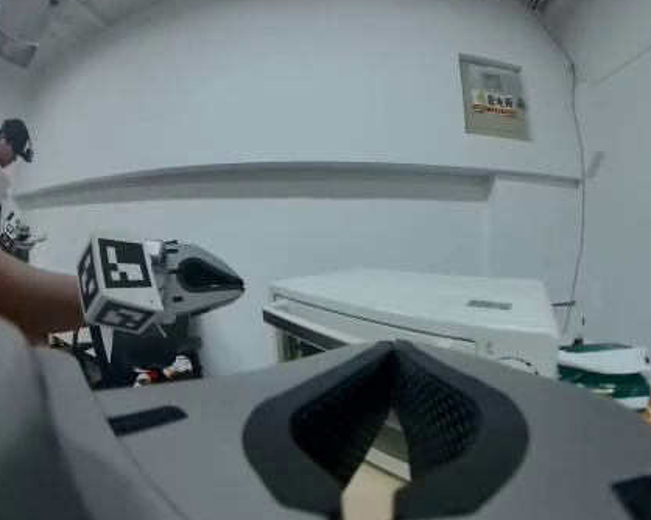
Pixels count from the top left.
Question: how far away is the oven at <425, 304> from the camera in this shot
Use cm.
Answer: 25.6 centimeters.

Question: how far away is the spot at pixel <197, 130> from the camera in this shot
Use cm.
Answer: 122.2 centimeters.

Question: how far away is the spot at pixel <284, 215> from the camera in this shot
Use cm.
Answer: 131.9 centimeters.

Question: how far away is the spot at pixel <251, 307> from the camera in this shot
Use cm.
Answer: 141.9 centimeters.

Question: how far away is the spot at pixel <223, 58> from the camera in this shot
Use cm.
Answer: 116.1 centimeters.

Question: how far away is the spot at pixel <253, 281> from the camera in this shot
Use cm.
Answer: 139.5 centimeters.

